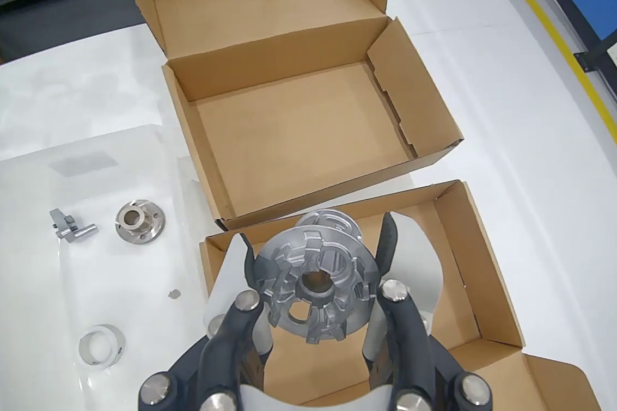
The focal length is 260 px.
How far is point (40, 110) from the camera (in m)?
0.341
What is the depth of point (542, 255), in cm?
59.7
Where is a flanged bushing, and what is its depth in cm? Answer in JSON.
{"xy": [140, 221], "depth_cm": 30.7}
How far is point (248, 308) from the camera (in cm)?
8.7
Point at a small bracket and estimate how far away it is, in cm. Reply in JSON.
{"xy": [68, 226], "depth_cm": 30.0}
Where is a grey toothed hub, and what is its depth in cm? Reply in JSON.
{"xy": [317, 290], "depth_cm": 11.7}
